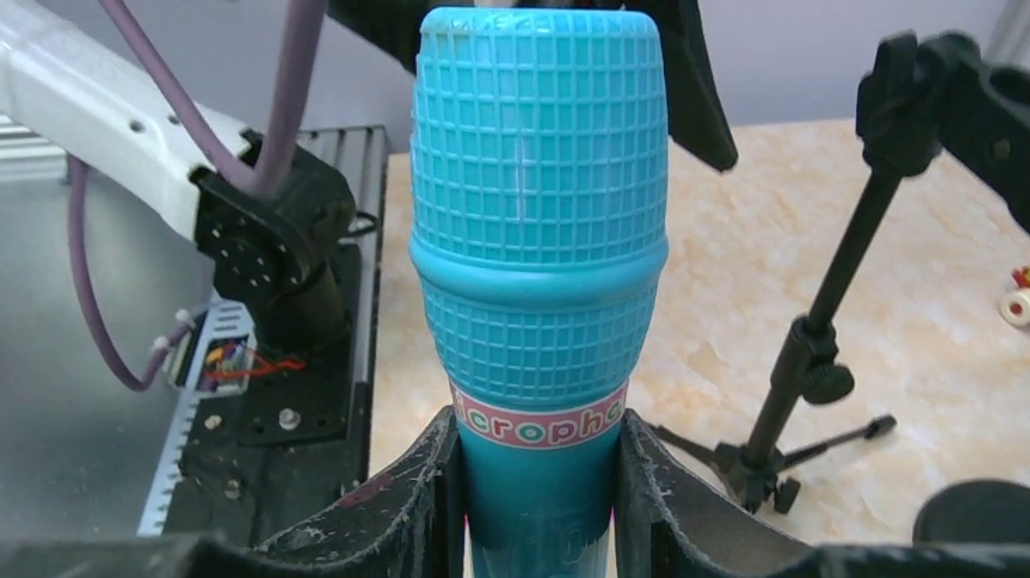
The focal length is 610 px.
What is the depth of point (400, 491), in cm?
9.3
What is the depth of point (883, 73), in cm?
16.9
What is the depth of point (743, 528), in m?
0.080
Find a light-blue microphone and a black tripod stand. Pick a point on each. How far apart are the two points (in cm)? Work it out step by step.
Light-blue microphone: at (539, 87), depth ≈ 8.1 cm
Black tripod stand: at (1027, 133), depth ≈ 15.0 cm
Difference across the image ≈ 12.1 cm
Depth difference = 15.0 − 8.1 = 6.9 cm
Straight-line distance = √(difference across the image² + depth difference²) = √(12.1² + 6.9²) = 13.9 cm
